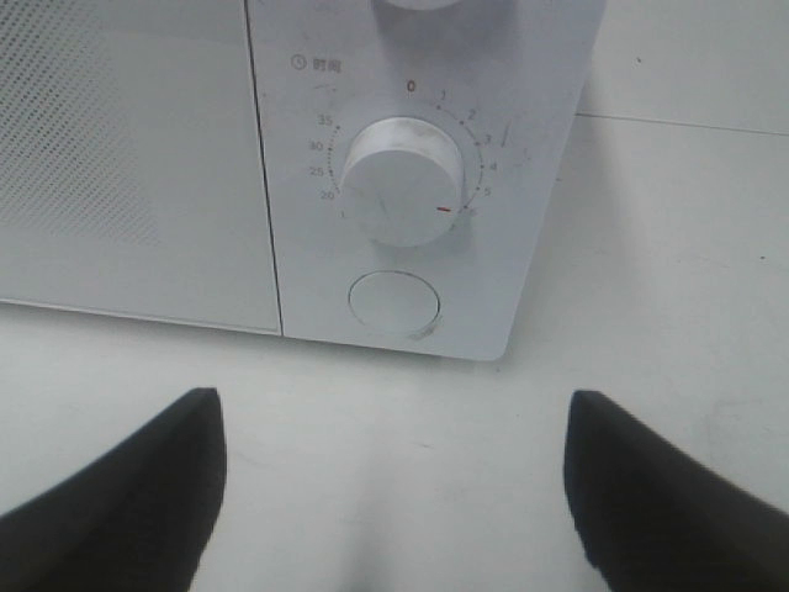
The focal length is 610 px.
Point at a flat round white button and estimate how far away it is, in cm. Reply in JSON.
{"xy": [396, 305], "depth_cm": 24.0}
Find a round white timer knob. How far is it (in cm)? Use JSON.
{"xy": [401, 183], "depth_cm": 18.0}
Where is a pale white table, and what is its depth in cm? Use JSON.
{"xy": [673, 248], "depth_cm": 35.1}
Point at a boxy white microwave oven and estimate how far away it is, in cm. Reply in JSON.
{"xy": [544, 110], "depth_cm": 17.7}
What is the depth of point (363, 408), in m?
0.259
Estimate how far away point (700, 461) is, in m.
0.250
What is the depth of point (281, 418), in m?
0.253
